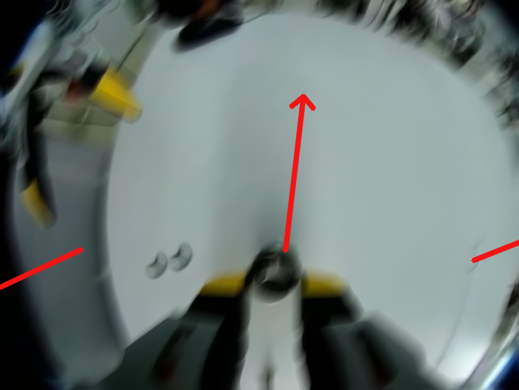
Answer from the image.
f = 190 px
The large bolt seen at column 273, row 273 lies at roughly eleven centimetres from the camera.
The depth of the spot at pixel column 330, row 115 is eighteen centimetres.
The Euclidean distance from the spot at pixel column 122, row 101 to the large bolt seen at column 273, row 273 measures sixteen centimetres.
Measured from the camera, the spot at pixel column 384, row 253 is fifteen centimetres away.
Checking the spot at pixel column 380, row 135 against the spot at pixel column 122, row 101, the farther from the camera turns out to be the spot at pixel column 380, row 135.
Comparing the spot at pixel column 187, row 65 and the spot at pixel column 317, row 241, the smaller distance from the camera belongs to the spot at pixel column 317, row 241.
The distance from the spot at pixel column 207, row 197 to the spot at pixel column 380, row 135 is twenty centimetres.
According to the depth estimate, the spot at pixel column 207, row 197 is eighteen centimetres from the camera.
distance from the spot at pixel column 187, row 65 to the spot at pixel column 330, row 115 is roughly twenty-one centimetres
